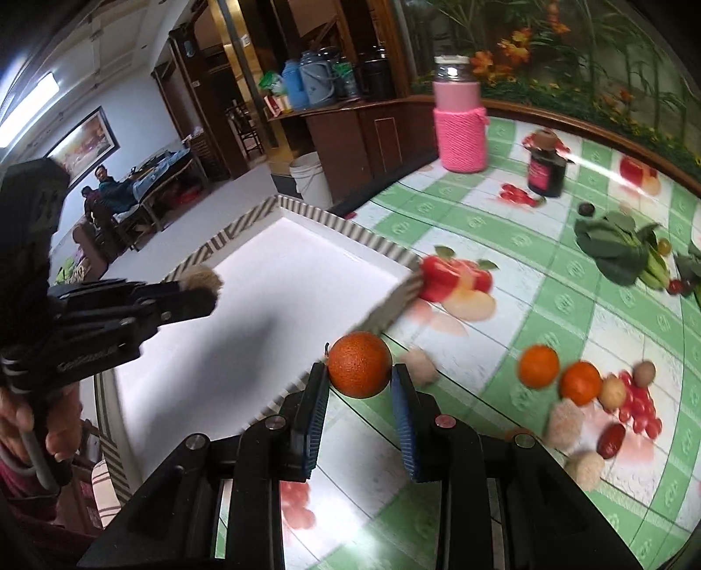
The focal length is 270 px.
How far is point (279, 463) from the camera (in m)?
0.066
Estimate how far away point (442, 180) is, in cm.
35.3
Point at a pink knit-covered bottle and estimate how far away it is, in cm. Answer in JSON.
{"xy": [460, 127], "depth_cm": 29.8}
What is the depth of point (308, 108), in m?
1.268
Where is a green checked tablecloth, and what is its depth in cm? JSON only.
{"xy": [548, 307], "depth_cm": 18.8}
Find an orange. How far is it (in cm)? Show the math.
Pixel: (360, 371)
Edge pixels: (354, 332), (365, 398)
Apparent size = sqrt((365 - 354)**2 + (398 - 332)**2) = 67 px
Physical size ~ 3.1 cm
Depth = focal length * physical size / apparent size = 270 * 3.1 / 67 = 12.5 cm
